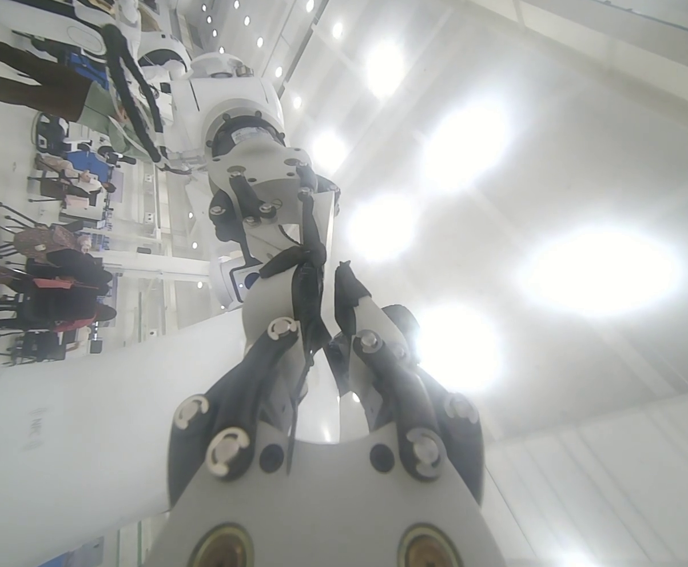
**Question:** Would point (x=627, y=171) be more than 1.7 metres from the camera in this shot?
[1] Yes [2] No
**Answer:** [1]

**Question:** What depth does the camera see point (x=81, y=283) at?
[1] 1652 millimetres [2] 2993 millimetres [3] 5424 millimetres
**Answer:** [2]

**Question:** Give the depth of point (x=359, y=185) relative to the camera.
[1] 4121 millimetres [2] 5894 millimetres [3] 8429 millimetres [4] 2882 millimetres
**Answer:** [2]

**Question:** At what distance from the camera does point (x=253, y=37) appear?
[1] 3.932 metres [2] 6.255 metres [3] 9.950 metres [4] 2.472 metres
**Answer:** [2]

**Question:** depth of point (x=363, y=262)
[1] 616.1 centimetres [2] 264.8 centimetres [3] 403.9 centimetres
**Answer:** [1]

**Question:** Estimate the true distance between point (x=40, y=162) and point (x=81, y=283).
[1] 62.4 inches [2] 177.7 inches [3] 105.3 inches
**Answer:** [3]

